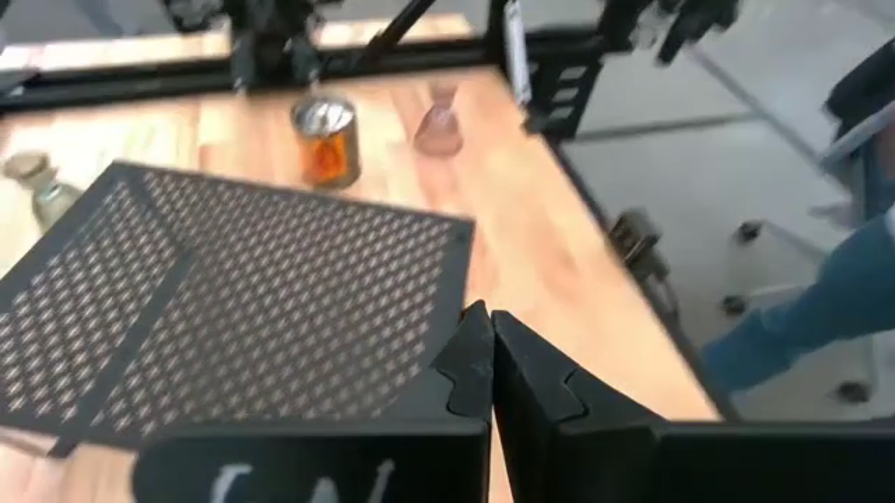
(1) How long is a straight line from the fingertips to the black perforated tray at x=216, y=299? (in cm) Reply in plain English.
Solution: 27.2cm away.
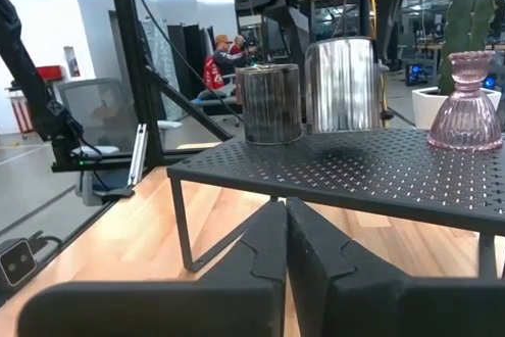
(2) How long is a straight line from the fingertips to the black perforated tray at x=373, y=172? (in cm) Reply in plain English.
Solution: 20.9cm away.
